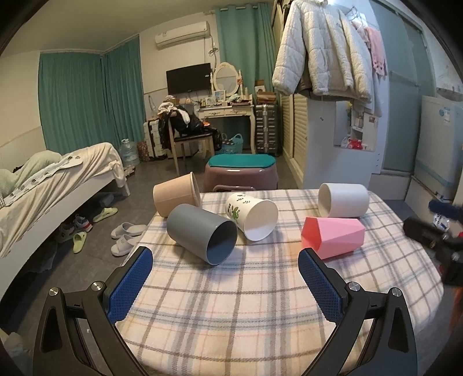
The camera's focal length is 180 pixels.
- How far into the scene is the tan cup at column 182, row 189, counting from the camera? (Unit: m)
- roughly 0.342 m
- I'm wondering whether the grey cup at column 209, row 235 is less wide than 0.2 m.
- yes
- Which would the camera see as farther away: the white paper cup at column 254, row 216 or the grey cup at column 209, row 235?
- the white paper cup
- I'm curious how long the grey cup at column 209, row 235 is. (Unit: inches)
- roughly 4.6 in
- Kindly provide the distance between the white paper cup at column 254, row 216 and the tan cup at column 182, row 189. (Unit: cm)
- roughly 15.2 cm
